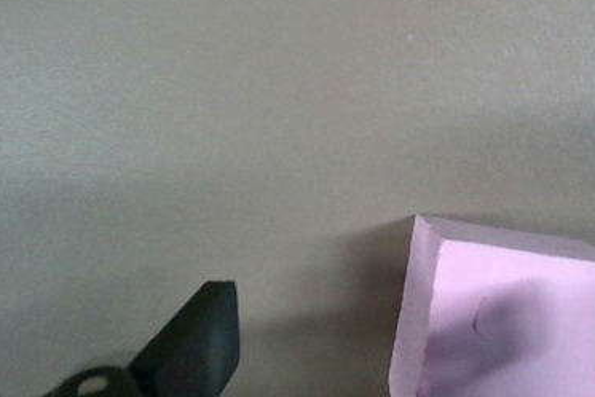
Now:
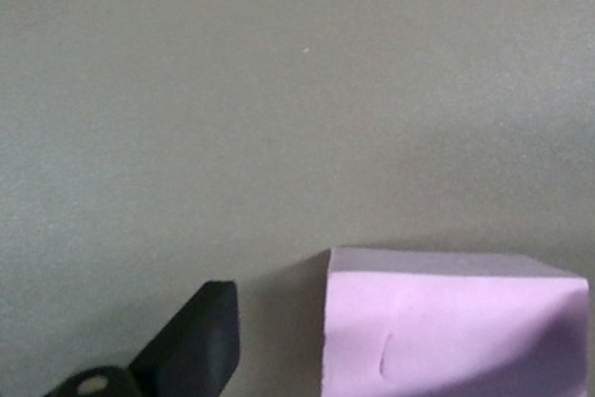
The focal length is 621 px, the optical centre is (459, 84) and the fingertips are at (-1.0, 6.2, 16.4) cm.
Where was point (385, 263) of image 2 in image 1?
[473, 235]
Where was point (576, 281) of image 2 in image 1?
out of view
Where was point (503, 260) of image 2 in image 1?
[567, 244]
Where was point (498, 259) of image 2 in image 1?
[562, 242]
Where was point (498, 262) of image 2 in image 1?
[564, 245]
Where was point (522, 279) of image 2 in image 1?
out of view
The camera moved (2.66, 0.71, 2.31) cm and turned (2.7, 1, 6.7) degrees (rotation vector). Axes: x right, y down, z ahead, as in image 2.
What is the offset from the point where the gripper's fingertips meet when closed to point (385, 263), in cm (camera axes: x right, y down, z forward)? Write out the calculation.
Match in image 1: (473, 235)
Lens distortion: small
With the camera's turn undone = (473, 235) rotated by (-2.7, -1, -6.7) degrees = (482, 264)
Shift in x = 482 - 385 = 97 px
Pixels from centre = 482 - 459 = 23 px
Depth = (focal length × move right - pixels from centre × move ahead) / shift = (621 × 2.66 - 23 × 2.31) / 97 = (1651.86 - 53.13) / 97 = 1598.73 / 97 = 16.5 cm
Right of the camera = (x - centre x) × depth / focal length = (385 - 459) × 16.5 / 621 = -2.0 cm
Down from the camera = (y - centre y) × depth / focal length = (263 - 84) × 16.5 / 621 = 4.8 cm
From the fingertips = (right, down, depth) - fingertips = (-2.0, 4.8, 16.5) - (-1.0, 6.2, 16.4) = (-1.0, -1.4, 0.1) cm
Would closing now pinch that exact spot? maybe
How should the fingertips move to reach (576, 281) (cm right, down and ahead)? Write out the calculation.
Match in image 1: out of view, so can't triangulate
Depth by eye ≈ 14.9 cm
Right of the camera = (x - centre x) × depth / focal length = (576 - 459) × 14.9 / 621 = 2.8 cm
Down from the camera = (y - centre y) × depth / focal length = (281 - 84) × 14.9 / 621 = 4.7 cm
From the fingertips = (right, down, depth) - fingertips = (2.8, 4.7, 14.9) - (-1.0, 6.2, 16.4) = (3.8, -1.5, -1.5) cm
Would closing now pinch that exact spot? maybe
